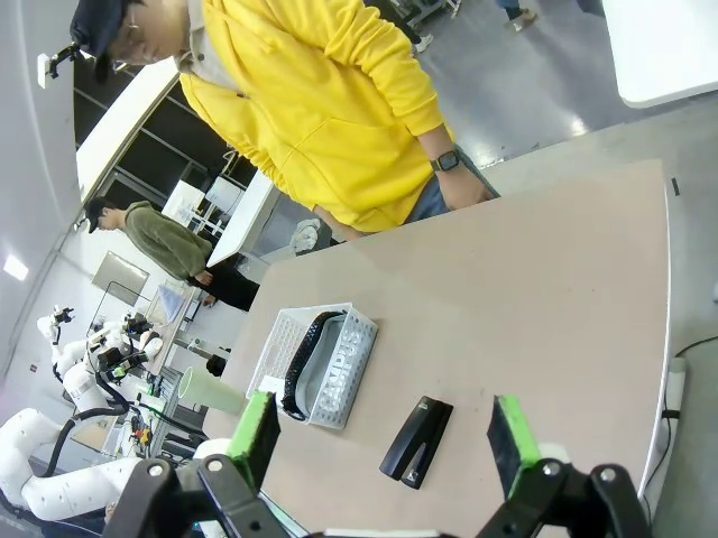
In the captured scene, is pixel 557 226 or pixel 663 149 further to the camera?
pixel 663 149

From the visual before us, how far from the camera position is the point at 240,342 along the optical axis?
124.8 cm

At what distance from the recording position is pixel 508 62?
93.71 inches

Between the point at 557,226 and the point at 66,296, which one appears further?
the point at 66,296

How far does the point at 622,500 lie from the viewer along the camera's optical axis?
73mm

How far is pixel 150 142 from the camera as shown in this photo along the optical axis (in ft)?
14.280

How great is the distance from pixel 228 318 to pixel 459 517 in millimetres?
4283

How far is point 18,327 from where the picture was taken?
13.345ft

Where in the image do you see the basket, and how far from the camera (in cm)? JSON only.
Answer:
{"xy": [347, 376], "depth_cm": 66.6}

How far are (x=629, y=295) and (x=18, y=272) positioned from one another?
17.419 feet

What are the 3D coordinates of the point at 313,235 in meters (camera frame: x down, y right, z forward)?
(-0.236, -0.274, 2.367)

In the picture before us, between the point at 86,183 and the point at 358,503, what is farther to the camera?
the point at 86,183

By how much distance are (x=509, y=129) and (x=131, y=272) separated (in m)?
4.917

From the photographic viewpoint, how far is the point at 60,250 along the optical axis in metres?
4.436

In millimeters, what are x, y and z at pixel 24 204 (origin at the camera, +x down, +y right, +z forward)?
(-667, -3125, 2821)

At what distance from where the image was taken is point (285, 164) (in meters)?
0.802

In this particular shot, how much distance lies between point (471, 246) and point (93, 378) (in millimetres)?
1089

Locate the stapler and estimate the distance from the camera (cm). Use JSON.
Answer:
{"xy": [419, 439], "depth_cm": 47.7}

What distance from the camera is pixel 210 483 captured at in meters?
0.085
